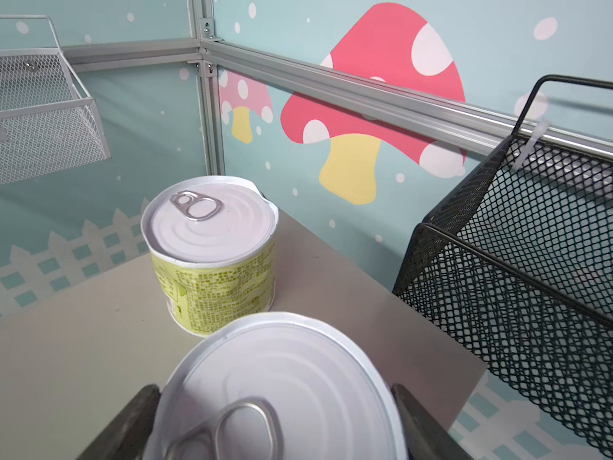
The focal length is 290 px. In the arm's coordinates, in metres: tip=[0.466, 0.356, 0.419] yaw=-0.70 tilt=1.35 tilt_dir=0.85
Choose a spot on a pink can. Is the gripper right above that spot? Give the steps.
Pink can: pixel (279, 414)
Where the gripper would land: (271, 405)
Gap right in the picture ≈ 0.002 m
Gap up in the picture ≈ -0.004 m
Picture right, in the arm's axes = (cos(yaw), sin(yaw)) = (cos(-0.70), sin(-0.70)) = (0.765, -0.644)
Picture up, in the arm's axes = (-sin(yaw), cos(yaw)) = (0.644, 0.765)
Move = gap right · picture right + gap up · picture up = 0.002 · (0.765, -0.644) + (-0.004) · (0.644, 0.765) = (-0.001, -0.004) m
New position = tip + move = (0.466, 0.356) + (-0.001, -0.004) = (0.465, 0.352) m
Distance to move = √((-0.001)² + (-0.004)²) = 0.004 m
Lined up (within 0.02 m)? 0.004 < 0.02, so yes
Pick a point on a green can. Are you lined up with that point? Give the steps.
Green can: pixel (213, 256)
Where the gripper would land: (271, 405)
Gap right in the picture ≈ -0.028 m
Gap up in the picture ≈ 0.063 m
Picture right, in the arm's axes = (cos(yaw), sin(yaw)) = (cos(-0.70), sin(-0.70)) = (0.765, -0.644)
Picture up, in the arm's axes = (-sin(yaw), cos(yaw)) = (0.644, 0.765)
Move = gap right · picture right + gap up · picture up = -0.028 · (0.765, -0.644) + 0.063 · (0.644, 0.765) = (0.019, 0.066) m
New position = tip + move = (0.466, 0.356) + (0.019, 0.066) = (0.485, 0.422) m
Distance to move = √(0.019² + 0.066²) = 0.069 m
Lined up (within 0.02 m)? 0.069 ≥ 0.02, so no
